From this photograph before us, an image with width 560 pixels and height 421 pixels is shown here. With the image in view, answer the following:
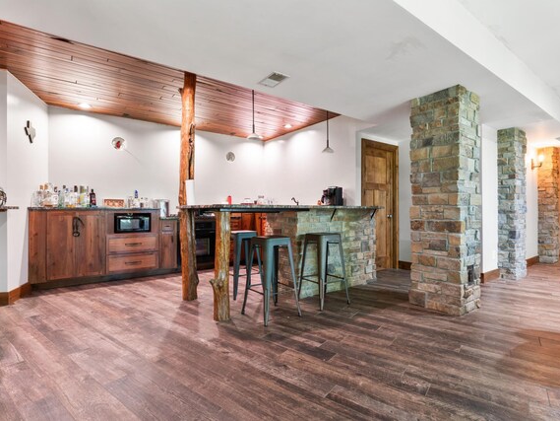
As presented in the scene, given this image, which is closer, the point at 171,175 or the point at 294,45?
the point at 294,45

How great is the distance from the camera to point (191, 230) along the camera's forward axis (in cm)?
378

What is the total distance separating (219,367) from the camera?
2019 mm

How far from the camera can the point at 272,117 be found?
5423mm

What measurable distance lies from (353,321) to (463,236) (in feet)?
4.70

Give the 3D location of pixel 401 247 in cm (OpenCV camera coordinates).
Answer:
(229, 71, 563)

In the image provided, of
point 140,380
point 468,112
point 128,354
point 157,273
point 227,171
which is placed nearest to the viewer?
point 140,380

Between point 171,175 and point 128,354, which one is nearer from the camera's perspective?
point 128,354

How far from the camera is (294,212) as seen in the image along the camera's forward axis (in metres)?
3.76

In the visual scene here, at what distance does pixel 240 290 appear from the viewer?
4.01 m

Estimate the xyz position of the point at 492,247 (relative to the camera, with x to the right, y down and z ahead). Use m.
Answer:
(3.30, 0.58, 4.60)

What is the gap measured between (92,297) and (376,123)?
15.0ft

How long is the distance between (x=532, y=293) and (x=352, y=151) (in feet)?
10.3

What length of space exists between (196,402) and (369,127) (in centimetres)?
436

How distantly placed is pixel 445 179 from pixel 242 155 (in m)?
4.67

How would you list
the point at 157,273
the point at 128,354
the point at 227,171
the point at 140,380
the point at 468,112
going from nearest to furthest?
the point at 140,380
the point at 128,354
the point at 468,112
the point at 157,273
the point at 227,171

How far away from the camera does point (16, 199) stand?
12.5 feet

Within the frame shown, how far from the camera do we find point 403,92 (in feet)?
10.7

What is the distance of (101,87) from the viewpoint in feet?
13.5

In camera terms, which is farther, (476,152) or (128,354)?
(476,152)

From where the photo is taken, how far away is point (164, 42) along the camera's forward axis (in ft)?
7.86

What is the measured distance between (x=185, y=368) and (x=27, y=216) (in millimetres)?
3577

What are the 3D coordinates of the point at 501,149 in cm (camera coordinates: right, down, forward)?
(362, -100, 485)
